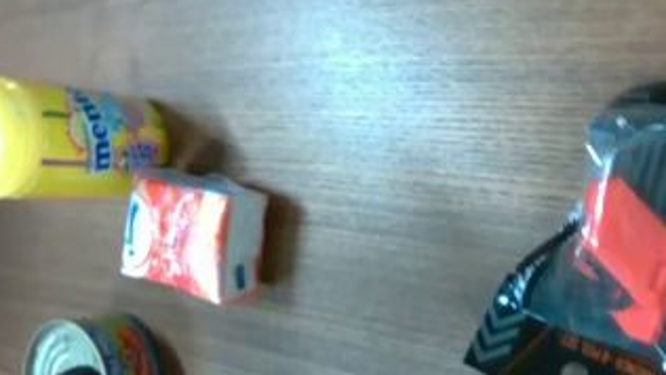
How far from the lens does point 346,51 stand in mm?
319

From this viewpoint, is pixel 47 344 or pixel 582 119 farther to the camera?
pixel 47 344

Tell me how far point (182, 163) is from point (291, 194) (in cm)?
7.8

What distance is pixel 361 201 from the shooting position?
1.028 ft

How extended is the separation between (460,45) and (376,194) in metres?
0.076

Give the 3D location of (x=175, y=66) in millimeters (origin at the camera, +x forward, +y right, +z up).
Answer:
(389, -84, 67)

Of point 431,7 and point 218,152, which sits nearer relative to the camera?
point 431,7

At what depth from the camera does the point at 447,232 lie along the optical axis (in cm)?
28.6

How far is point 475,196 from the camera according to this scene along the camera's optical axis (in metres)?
0.278

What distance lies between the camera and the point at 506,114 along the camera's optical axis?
0.270 metres

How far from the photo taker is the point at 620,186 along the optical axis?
21.6 cm

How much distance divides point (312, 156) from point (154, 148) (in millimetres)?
99

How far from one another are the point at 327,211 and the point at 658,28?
16.6 cm

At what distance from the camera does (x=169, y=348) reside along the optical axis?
38.9 cm

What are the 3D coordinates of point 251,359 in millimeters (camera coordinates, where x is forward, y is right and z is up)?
(353, -38, -84)

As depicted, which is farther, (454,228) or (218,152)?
(218,152)

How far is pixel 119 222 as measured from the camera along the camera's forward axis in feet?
1.362

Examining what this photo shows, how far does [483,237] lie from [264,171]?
122 millimetres

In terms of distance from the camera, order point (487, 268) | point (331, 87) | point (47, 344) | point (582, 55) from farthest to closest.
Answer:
point (47, 344) → point (331, 87) → point (487, 268) → point (582, 55)

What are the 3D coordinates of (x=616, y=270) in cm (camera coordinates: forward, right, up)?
(22.2, 9.6, -2.8)

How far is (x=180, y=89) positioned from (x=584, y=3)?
0.225m

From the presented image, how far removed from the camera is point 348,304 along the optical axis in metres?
0.317

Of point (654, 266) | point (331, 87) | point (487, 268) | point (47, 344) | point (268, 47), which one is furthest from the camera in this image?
point (47, 344)
